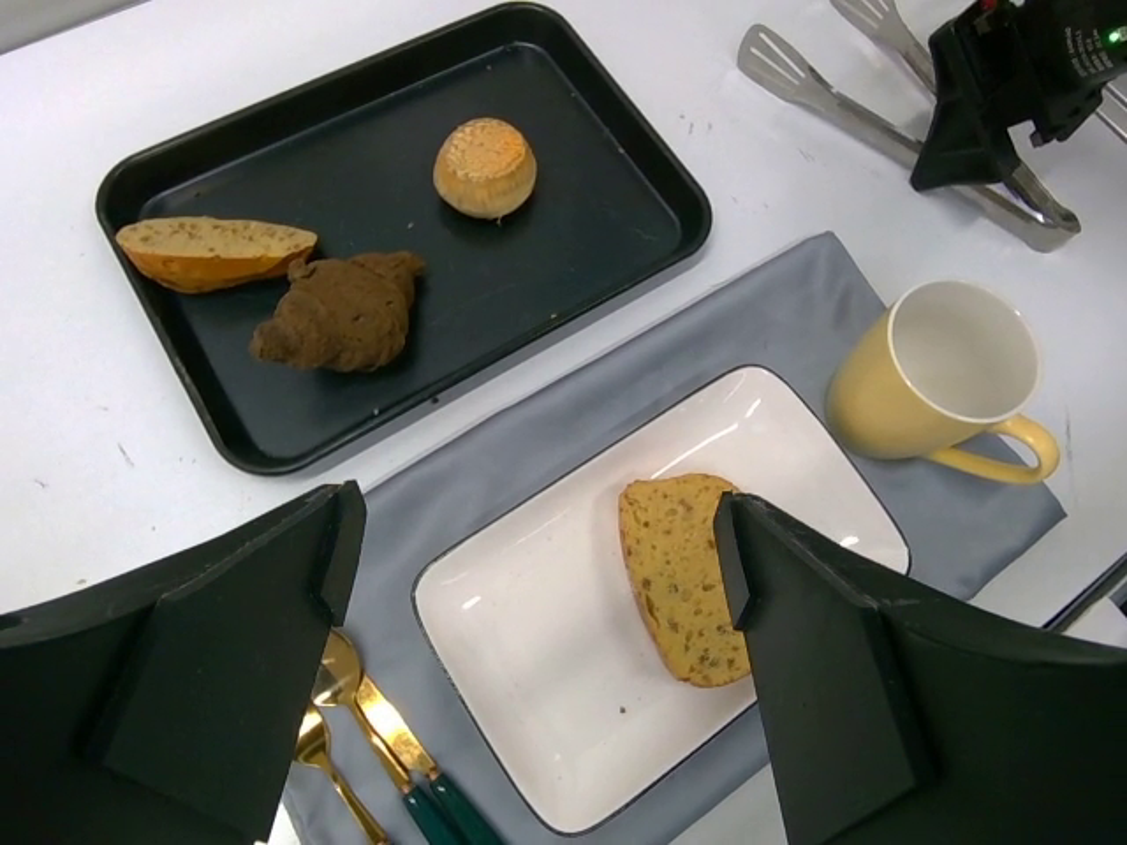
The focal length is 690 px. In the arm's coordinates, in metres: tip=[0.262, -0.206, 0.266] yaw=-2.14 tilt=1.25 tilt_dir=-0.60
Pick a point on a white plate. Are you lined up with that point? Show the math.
White plate: pixel (530, 668)
Going straight down, the gripper lands at: (512, 618)
Offset right in the picture ~ 0.010 m
Offset up in the picture ~ -0.025 m
Picture right, in the arm's axes = (cos(yaw), sin(yaw)) = (cos(-2.14), sin(-2.14)) = (-0.539, -0.842)
Picture up, in the arm's axes = (-sin(yaw), cos(yaw)) = (0.842, -0.539)
Move = offset right * picture right + offset up * picture up = 0.010 * (-0.539, -0.842) + (-0.025) * (0.842, -0.539) = (-0.026, 0.005) m
Target = tip + move = (0.262, -0.206) + (-0.026, 0.005) = (0.236, -0.201) m
Distance to move = sqrt((-0.026)**2 + 0.005**2) = 0.026 m
Lined up (within 0.02 m)? 0.026 >= 0.02, so no
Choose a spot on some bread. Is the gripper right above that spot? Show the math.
Bread: pixel (684, 576)
Going straight down, the gripper lands at: (512, 618)
Offset right in the picture ~ 0.089 m
Offset up in the picture ~ 0.020 m
Picture right, in the arm's axes = (cos(yaw), sin(yaw)) = (cos(-2.14), sin(-2.14)) = (-0.539, -0.842)
Picture up, in the arm's axes = (-sin(yaw), cos(yaw)) = (0.842, -0.539)
Move = offset right * picture right + offset up * picture up = 0.089 * (-0.539, -0.842) + 0.020 * (0.842, -0.539) = (-0.031, -0.086) m
Target = tip + move = (0.262, -0.206) + (-0.031, -0.086) = (0.231, -0.292) m
Distance to move = sqrt((-0.031)**2 + (-0.086)**2) = 0.091 m
Lined up (within 0.02 m)? 0.091 >= 0.02, so no
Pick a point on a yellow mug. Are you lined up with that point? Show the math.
Yellow mug: pixel (951, 379)
Going straight down, the gripper lands at: (512, 618)
Offset right in the picture ~ 0.242 m
Offset up in the picture ~ 0.129 m
Picture right, in the arm's axes = (cos(yaw), sin(yaw)) = (cos(-2.14), sin(-2.14)) = (-0.539, -0.842)
Picture up, in the arm's axes = (-sin(yaw), cos(yaw)) = (0.842, -0.539)
Move = offset right * picture right + offset up * picture up = 0.242 * (-0.539, -0.842) + 0.129 * (0.842, -0.539) = (-0.022, -0.273) m
Target = tip + move = (0.262, -0.206) + (-0.022, -0.273) = (0.240, -0.479) m
Distance to move = sqrt((-0.022)**2 + (-0.273)**2) = 0.274 m
Lined up (within 0.02 m)? 0.274 >= 0.02, so no
